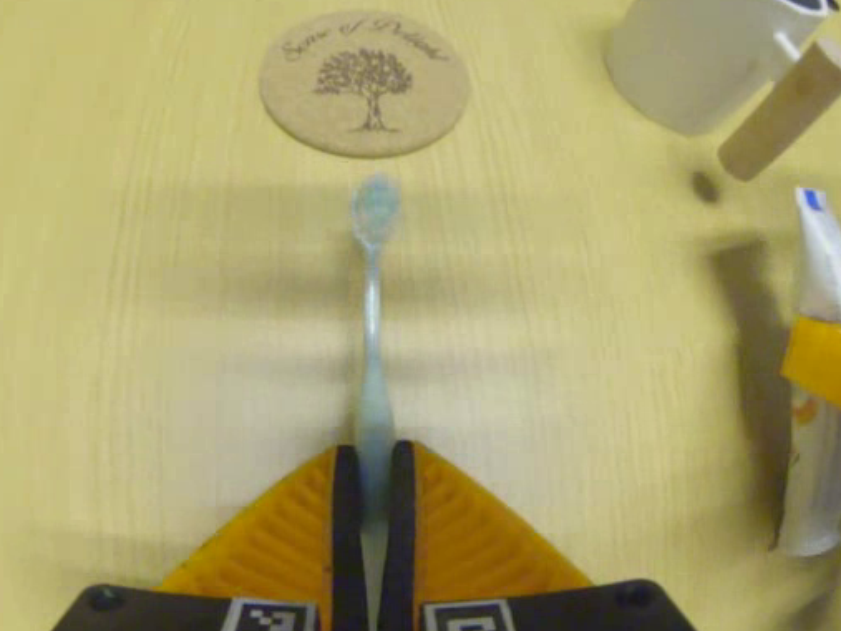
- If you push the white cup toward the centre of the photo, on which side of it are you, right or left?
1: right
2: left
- 1: right
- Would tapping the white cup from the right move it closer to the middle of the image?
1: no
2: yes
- 2: yes
